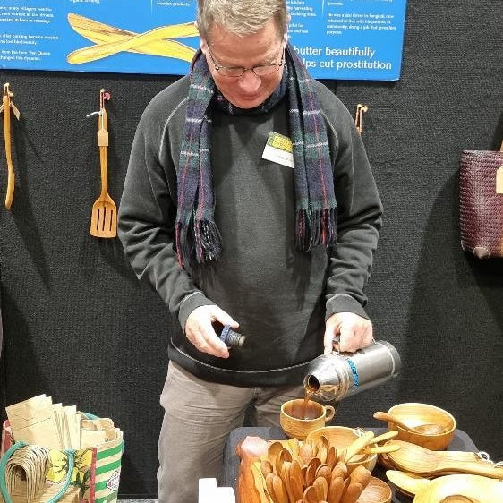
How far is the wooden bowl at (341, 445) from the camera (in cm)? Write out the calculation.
Edges: (310, 433), (373, 469)
Physical size ≈ 14.5 cm
Apparent size = √((373 - 310)² + (469 - 433)²) = 73 px
Focal length ≈ 650 px
Distance = focal length · physical size / apparent size = 650 · 14.5 / 73 = 129.1 cm
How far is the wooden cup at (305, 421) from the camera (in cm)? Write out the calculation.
Edges: (279, 417), (333, 417)
Physical size ≈ 11.3 cm
Apparent size = 333 - 279 = 54 px
Distance = focal length · physical size / apparent size = 650 · 11.3 / 54 = 136.0 cm
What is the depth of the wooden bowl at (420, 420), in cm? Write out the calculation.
Edges: (387, 413), (455, 434)
Physical size ≈ 15.5 cm
Apparent size = √((455 - 387)² + (434 - 413)²) = 71 px
Distance = focal length · physical size / apparent size = 650 · 15.5 / 71 = 141.9 cm
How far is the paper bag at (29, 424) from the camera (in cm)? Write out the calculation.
Edges: (43, 394), (52, 448)
Physical size ≈ 18.7 cm
Apparent size = √((52 - 43)² + (448 - 394)²) = 55 px
Distance = focal length · physical size / apparent size = 650 · 18.7 / 55 = 221.0 cm
